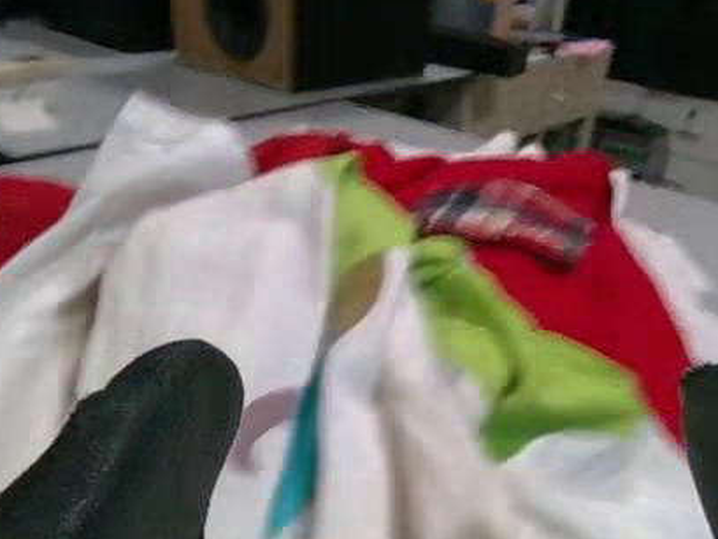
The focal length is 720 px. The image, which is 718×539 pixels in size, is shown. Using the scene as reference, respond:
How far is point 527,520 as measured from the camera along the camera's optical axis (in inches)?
6.90

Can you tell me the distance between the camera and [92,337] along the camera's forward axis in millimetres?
232

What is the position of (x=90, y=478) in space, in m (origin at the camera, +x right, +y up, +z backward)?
(-0.025, -0.019, -0.065)

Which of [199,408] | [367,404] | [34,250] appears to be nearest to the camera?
[199,408]

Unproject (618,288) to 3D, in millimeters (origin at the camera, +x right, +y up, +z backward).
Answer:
(119, -9, -320)

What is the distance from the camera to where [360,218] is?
235 millimetres

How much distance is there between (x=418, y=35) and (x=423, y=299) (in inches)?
30.41

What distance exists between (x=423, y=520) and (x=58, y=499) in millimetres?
118

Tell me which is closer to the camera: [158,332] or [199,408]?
[199,408]

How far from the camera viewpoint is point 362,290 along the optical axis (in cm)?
21.1

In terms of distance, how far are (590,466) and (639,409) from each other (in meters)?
0.023

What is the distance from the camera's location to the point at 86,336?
9.59 inches

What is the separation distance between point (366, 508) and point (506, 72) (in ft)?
3.019

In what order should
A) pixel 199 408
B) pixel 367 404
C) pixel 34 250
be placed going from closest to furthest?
pixel 199 408
pixel 367 404
pixel 34 250

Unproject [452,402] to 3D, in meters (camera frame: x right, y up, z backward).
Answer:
(0.025, -0.037, -0.192)

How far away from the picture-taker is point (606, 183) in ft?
1.321

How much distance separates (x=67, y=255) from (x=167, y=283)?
0.212 ft

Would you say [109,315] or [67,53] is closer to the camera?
[109,315]

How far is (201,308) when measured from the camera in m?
0.219

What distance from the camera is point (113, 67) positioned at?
88.8 cm

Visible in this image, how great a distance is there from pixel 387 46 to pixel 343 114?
15.6 centimetres

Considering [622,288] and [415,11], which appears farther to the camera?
[415,11]

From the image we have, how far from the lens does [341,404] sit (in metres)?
0.178
